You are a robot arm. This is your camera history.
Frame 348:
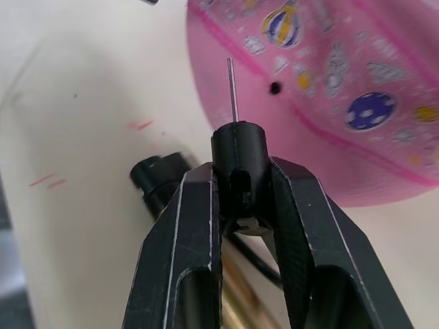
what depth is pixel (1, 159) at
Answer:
11.0 inches
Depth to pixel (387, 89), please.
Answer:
6.2 inches
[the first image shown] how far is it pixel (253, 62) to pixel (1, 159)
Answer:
9.6 inches
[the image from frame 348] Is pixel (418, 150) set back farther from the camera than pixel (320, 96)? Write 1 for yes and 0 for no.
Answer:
0
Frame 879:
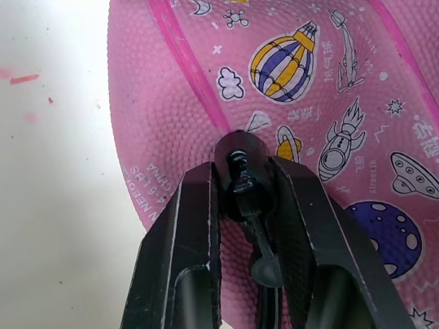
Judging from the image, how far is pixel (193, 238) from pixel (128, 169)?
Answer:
2.1 inches
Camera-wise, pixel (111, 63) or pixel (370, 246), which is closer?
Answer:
pixel (370, 246)
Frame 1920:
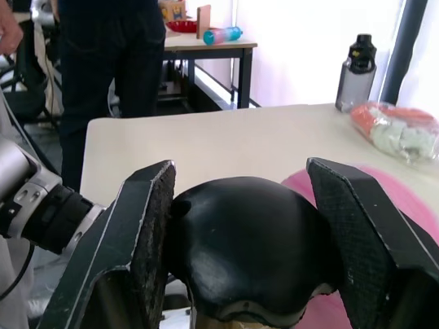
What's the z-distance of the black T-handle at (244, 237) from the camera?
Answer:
2.9 inches
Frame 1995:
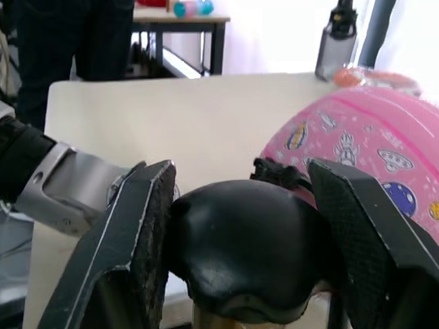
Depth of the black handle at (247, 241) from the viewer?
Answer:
2.8 inches
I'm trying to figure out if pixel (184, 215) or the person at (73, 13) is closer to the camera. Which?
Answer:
pixel (184, 215)
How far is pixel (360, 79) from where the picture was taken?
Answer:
25.7 inches
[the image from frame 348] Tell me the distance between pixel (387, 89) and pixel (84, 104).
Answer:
9.8 inches
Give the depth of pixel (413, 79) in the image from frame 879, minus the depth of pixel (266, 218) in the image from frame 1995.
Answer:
1.2 inches
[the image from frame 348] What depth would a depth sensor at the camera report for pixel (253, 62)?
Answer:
7.1 inches
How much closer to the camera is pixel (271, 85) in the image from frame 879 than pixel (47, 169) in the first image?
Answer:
6.5 inches
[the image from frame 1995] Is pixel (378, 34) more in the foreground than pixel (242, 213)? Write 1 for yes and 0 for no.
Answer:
0
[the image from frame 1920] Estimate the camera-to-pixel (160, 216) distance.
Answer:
3.1 inches
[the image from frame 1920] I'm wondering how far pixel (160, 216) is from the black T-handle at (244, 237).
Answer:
0.8 inches
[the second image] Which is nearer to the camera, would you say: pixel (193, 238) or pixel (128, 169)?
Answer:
pixel (193, 238)
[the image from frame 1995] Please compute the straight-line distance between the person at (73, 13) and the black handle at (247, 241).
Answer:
45.2 inches
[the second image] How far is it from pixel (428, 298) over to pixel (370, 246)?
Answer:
1.8 inches
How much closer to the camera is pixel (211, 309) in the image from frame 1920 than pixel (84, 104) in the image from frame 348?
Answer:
8.7 inches
